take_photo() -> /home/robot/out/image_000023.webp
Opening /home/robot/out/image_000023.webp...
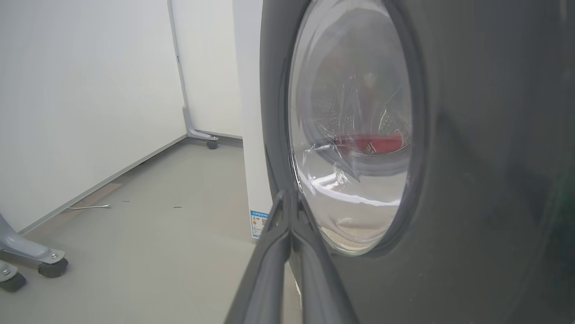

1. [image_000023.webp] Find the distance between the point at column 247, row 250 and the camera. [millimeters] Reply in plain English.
The point at column 247, row 250 sits about 615 millimeters away.
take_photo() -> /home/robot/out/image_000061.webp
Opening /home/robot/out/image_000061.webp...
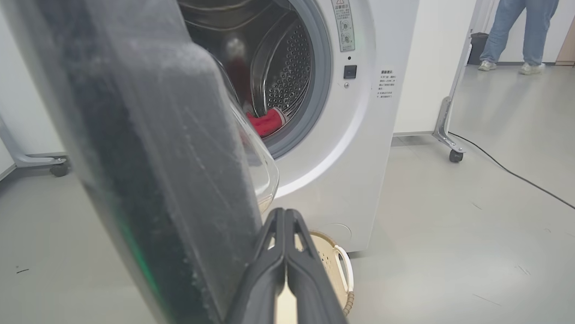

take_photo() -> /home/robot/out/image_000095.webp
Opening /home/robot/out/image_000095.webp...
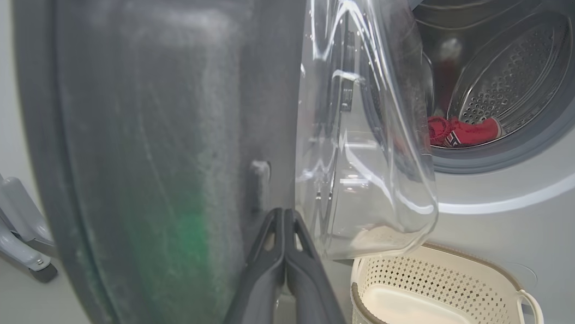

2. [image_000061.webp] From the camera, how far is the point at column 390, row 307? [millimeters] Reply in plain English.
The point at column 390, row 307 sits about 636 millimeters away.
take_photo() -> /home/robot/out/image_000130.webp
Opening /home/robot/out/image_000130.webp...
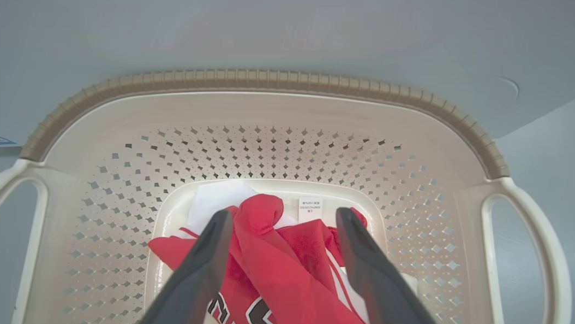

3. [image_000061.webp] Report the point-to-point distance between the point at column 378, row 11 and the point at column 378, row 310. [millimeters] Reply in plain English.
Roughly 631 millimeters in a straight line.
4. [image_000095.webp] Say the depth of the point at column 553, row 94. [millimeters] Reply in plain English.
It's about 423 millimeters away.
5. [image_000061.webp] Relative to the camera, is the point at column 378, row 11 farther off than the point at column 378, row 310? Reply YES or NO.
NO
